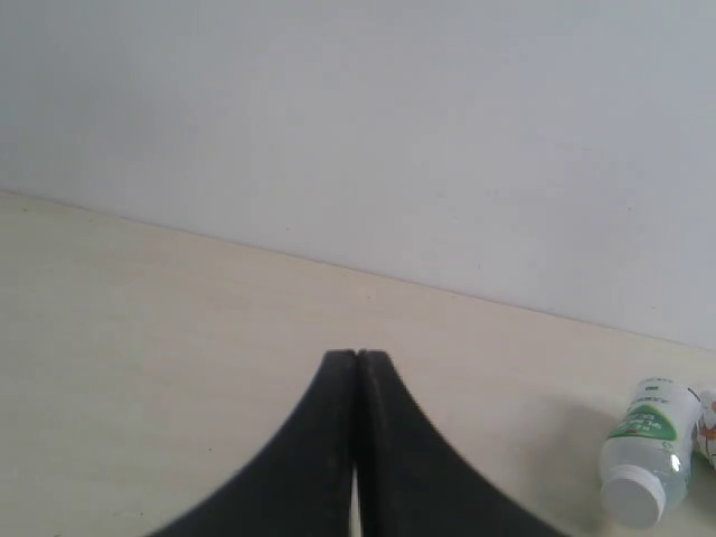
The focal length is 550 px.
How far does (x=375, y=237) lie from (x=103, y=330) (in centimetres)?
33.6

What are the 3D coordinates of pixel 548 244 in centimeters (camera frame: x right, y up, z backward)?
(24.5, -0.1, -70.2)

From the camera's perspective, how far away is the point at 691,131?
64.2 centimetres

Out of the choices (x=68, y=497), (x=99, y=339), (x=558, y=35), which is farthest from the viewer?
(x=558, y=35)

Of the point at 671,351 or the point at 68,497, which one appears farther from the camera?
the point at 671,351

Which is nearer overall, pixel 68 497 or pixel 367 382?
pixel 367 382

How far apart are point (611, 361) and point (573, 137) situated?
0.269m

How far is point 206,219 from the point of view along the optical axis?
684 mm

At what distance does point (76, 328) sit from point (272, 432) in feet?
0.638

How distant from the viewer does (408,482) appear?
0.070 m

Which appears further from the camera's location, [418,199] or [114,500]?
[418,199]

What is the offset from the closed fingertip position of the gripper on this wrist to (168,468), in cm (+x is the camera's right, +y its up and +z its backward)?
(-12.4, -11.5, -24.4)

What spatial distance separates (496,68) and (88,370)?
497 millimetres

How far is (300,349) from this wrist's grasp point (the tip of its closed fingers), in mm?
411

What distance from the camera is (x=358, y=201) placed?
675 millimetres

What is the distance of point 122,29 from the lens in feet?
1.935

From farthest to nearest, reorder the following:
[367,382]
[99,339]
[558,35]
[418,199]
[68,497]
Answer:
[418,199]
[558,35]
[99,339]
[68,497]
[367,382]

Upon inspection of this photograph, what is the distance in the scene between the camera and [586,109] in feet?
2.066

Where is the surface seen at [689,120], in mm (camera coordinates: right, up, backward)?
(382, 141, -636)

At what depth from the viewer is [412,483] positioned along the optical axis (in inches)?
2.74

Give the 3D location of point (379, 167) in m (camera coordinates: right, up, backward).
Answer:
(0.028, 0.091, -0.656)

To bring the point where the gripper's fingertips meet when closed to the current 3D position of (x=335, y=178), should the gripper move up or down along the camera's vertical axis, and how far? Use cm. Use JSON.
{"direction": "up", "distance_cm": 11.1}

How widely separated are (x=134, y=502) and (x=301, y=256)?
0.403 meters

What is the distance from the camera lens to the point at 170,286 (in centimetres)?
56.7

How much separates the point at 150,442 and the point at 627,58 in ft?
1.956

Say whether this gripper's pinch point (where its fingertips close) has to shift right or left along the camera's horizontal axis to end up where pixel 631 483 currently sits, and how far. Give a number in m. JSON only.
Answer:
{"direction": "right", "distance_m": 0.191}

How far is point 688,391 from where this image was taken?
508 mm
